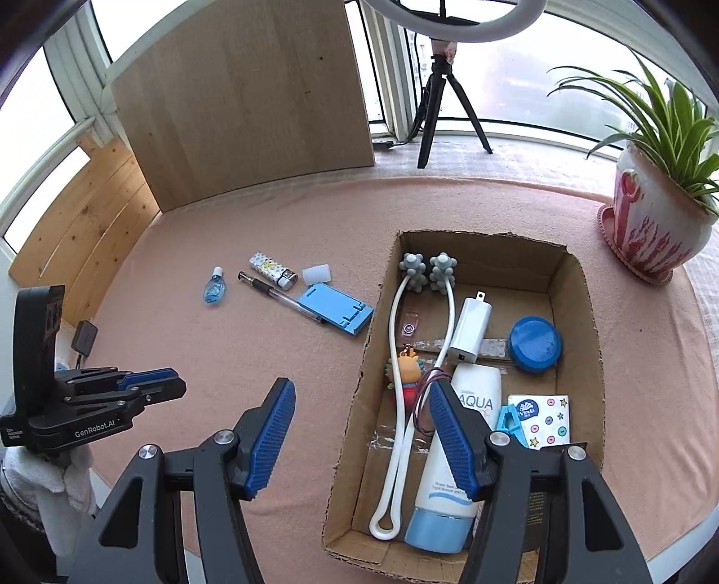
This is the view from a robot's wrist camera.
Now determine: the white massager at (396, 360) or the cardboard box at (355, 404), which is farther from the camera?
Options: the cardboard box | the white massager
the white massager
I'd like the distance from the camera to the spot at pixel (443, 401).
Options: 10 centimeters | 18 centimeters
10 centimeters
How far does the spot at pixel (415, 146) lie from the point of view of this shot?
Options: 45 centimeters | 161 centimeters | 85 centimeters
45 centimeters
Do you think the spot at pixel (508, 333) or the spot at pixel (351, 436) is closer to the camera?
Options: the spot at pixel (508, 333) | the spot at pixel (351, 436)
the spot at pixel (351, 436)
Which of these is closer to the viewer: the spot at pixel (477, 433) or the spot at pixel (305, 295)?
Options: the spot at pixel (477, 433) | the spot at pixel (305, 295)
the spot at pixel (477, 433)
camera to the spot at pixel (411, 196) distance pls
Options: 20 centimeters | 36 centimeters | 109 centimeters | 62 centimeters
36 centimeters
